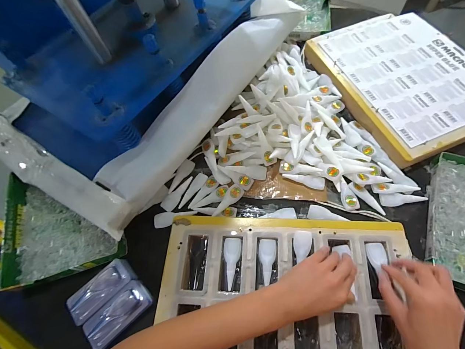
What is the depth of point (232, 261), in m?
0.393
